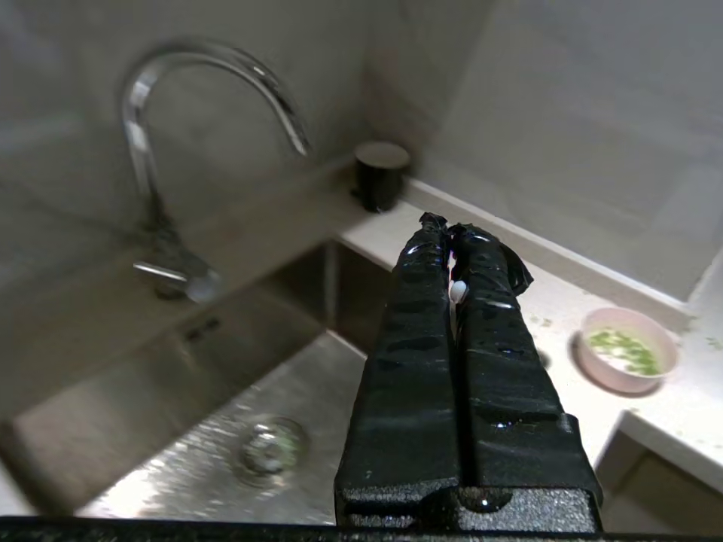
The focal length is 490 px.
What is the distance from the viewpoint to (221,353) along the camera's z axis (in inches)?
29.05

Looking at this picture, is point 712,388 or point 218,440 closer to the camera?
point 712,388

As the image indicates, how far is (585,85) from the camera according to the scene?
2.005 feet

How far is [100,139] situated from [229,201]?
21.3cm

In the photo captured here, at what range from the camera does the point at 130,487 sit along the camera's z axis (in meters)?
0.703

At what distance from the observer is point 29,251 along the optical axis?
0.589m

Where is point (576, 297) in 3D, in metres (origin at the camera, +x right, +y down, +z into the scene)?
(0.321, 0.040, 0.709)

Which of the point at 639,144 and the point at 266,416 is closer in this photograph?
the point at 639,144

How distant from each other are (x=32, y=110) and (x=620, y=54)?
652 millimetres

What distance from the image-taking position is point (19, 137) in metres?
0.531

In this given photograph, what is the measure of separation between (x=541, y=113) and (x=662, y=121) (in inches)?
6.12

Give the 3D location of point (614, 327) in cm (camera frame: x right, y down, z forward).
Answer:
(34.0, 7.6, 63.3)

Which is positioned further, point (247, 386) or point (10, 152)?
point (247, 386)

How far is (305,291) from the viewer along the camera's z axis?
2.694 ft

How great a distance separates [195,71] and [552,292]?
0.573 metres

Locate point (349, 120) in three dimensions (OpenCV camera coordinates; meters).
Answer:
(-0.020, -0.267, 0.887)

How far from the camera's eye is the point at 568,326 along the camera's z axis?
0.661m

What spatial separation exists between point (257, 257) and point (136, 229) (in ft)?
0.548

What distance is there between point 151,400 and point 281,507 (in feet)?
0.755

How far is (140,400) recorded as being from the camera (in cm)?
66.6

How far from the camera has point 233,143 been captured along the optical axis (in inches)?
28.81
